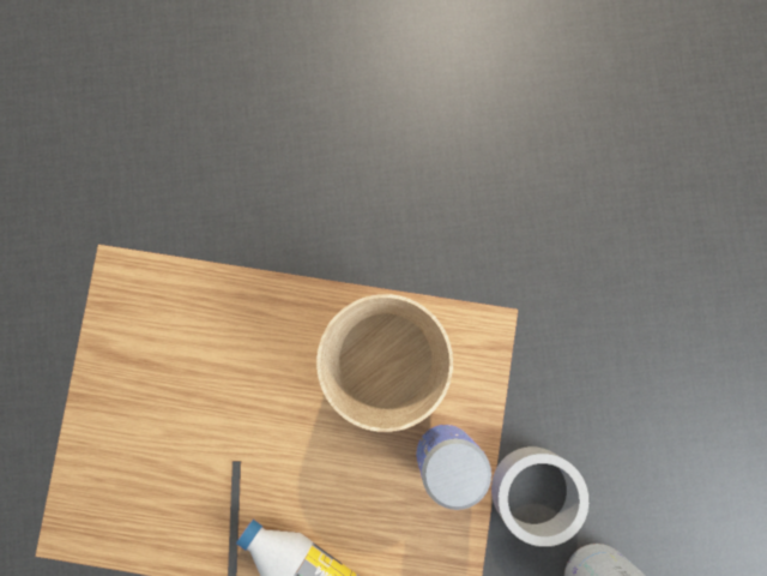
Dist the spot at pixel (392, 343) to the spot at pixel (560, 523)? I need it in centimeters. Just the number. 27
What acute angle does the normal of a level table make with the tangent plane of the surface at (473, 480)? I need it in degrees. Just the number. 90
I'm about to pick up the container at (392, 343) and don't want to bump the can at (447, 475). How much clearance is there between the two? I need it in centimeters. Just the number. 3
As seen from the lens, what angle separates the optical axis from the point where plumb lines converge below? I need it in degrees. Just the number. 6
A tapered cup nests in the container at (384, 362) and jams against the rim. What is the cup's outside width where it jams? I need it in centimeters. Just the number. 12
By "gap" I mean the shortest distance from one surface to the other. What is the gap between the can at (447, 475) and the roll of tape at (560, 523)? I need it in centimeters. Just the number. 3
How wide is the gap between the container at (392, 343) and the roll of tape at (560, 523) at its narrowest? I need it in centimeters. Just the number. 11
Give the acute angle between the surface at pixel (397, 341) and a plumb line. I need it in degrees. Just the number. 90
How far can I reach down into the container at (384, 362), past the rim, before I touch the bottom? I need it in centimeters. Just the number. 12
